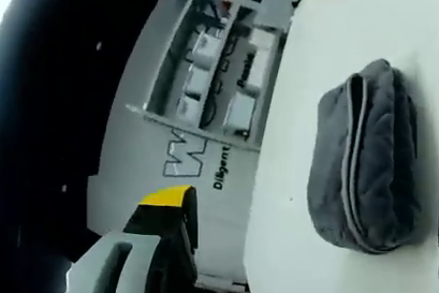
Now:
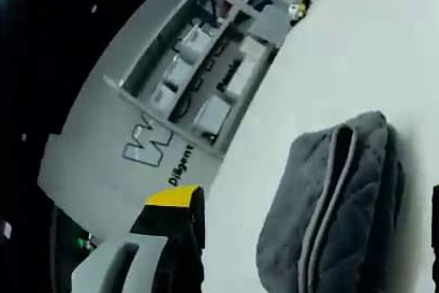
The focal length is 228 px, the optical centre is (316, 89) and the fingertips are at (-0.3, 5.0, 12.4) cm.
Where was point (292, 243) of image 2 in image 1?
[333, 179]
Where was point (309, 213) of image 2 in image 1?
[342, 149]
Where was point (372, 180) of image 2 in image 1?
[387, 112]
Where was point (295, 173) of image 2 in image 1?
[325, 125]
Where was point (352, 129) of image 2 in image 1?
[362, 76]
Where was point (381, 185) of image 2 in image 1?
[395, 115]
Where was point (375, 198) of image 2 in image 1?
[392, 126]
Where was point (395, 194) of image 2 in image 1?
[410, 123]
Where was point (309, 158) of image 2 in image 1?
[333, 110]
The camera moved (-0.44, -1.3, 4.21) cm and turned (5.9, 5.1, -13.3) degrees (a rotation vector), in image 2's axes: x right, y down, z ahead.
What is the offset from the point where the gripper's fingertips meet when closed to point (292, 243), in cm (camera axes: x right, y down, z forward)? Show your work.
Same point in image 1: (333, 179)
Lens distortion: too large to triangulate
Estimated depth ≈ 13.4 cm
Right of the camera ≈ -1.7 cm
Down from the camera ≈ 10.9 cm
Offset = (right, down, depth) - fingertips = (-1.7, 10.9, 13.4) - (-0.3, 5.0, 12.4) = (-1.4, 5.9, 1.0) cm
Between the fingers? no
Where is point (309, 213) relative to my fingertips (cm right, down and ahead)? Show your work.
Same point in image 1: (342, 149)
Lens distortion: too large to triangulate
Estimated depth ≈ 14.3 cm
Right of the camera ≈ -0.5 cm
Down from the camera ≈ 8.7 cm
Offset = (right, down, depth) - fingertips = (-0.5, 8.7, 14.3) - (-0.3, 5.0, 12.4) = (-0.2, 3.7, 1.9) cm
Between the fingers? no
